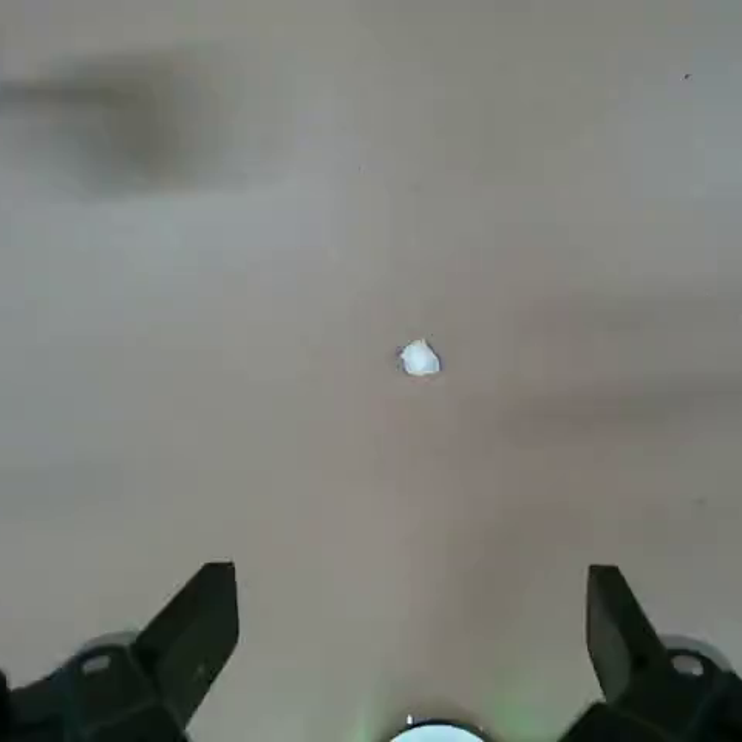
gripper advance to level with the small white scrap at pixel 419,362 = 0.417 m
